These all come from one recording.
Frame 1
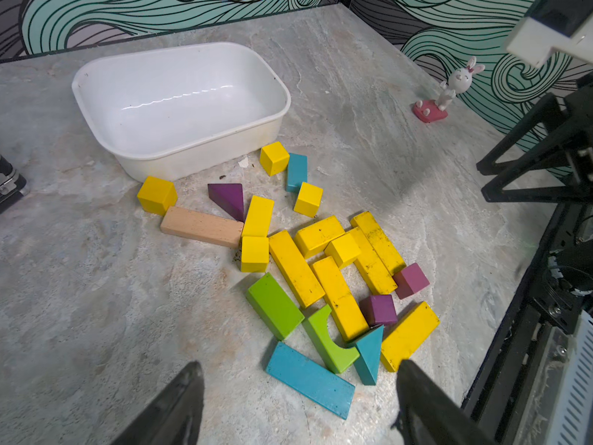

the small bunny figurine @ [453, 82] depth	49 centimetres.
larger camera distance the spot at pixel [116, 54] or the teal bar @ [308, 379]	The spot at pixel [116, 54].
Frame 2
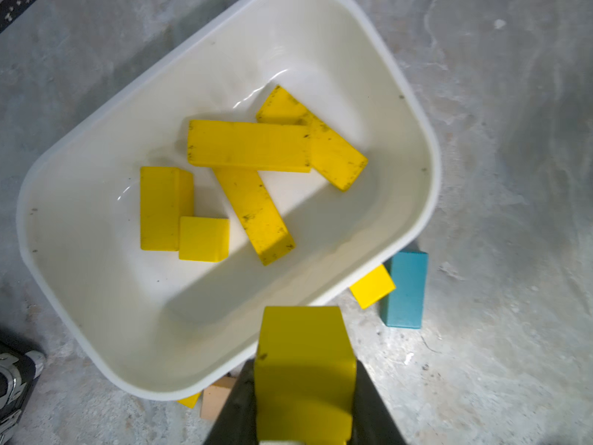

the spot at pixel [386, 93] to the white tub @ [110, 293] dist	24 centimetres.
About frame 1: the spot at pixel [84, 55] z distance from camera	40 centimetres.
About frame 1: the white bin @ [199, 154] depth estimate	31 centimetres.
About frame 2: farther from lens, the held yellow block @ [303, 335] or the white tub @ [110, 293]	The white tub.
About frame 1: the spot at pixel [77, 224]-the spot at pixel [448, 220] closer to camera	The spot at pixel [77, 224].
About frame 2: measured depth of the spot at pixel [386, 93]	16 centimetres.
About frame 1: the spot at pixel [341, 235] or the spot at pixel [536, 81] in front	The spot at pixel [341, 235].
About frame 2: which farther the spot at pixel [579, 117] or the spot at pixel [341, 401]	The spot at pixel [579, 117].
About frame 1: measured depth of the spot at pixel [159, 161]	28 centimetres.
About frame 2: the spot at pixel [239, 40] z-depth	16 centimetres.
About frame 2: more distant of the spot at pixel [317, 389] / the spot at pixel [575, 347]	The spot at pixel [575, 347].
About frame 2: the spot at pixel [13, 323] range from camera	23 centimetres.
